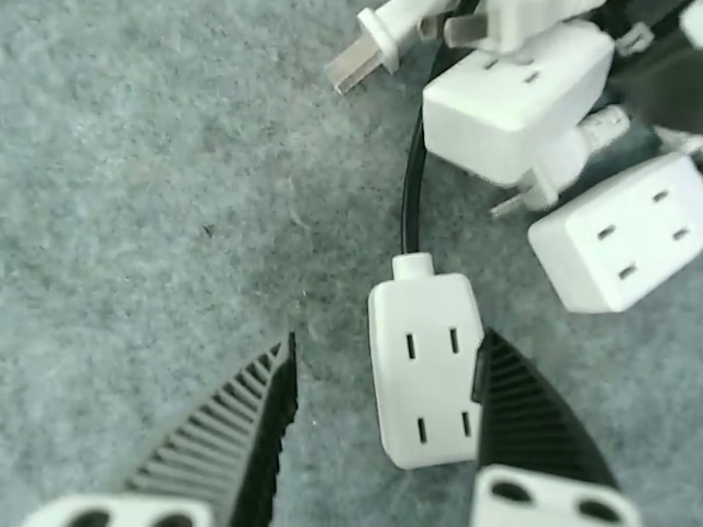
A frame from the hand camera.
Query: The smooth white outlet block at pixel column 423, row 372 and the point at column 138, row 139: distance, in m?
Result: 0.085 meters
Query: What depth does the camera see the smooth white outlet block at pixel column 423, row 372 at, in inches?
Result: 4.5 inches
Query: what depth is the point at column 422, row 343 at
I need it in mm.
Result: 115 millimeters
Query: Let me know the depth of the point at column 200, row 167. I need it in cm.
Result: 11.8 centimeters
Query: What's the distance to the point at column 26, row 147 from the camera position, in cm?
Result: 11.4 centimeters
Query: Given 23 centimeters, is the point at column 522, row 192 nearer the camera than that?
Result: Yes
